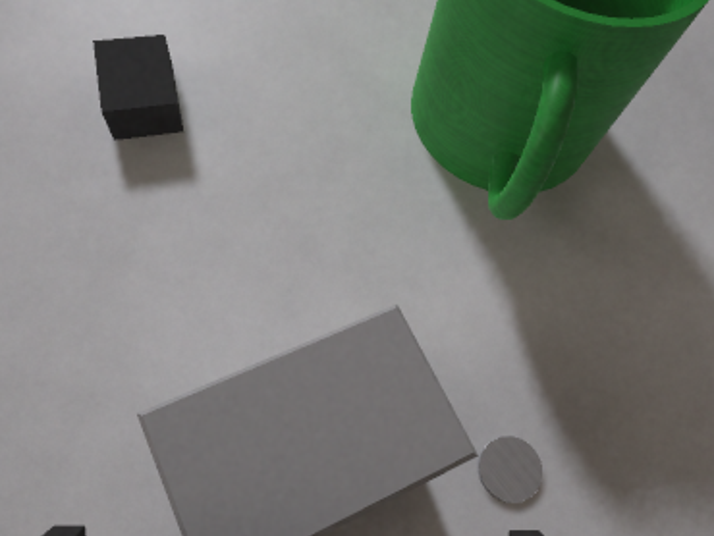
Measure how far the coin @ (510,469) and the spot at pixel (329,22) are from each other.
208 mm
Work out how far the mug @ (516,33) is from the camera's viewpoint.
183 mm
Estimate how far from the lens the block @ (302,444) is.
136 mm
